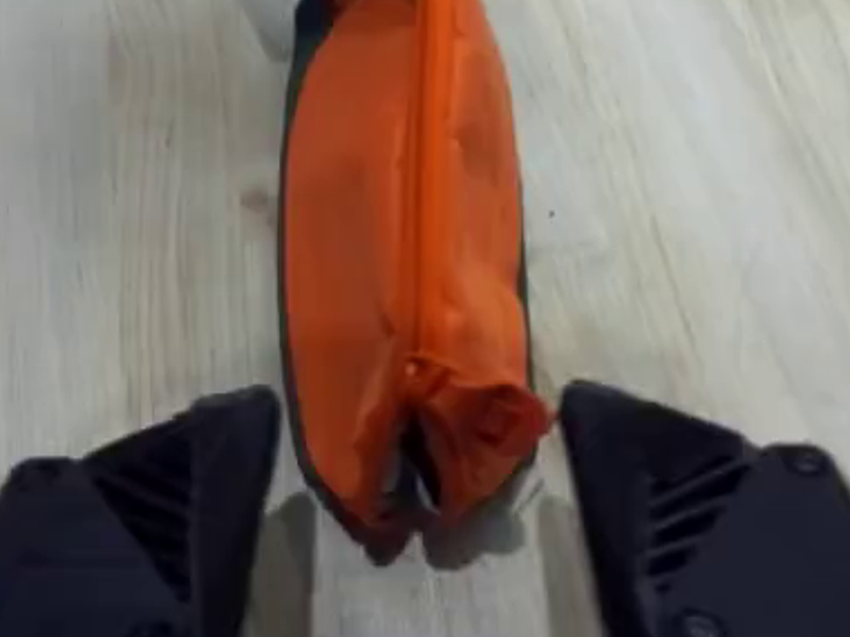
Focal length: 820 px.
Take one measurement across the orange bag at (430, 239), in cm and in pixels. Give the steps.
True size ~ 7.7 cm
Endpoints: (279, 258), (521, 228)
Size in pixels = sqrt((521 - 279)**2 + (258 - 228)**2) = 244 px
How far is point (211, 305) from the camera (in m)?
0.288
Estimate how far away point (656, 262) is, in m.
0.309
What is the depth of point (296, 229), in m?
0.260
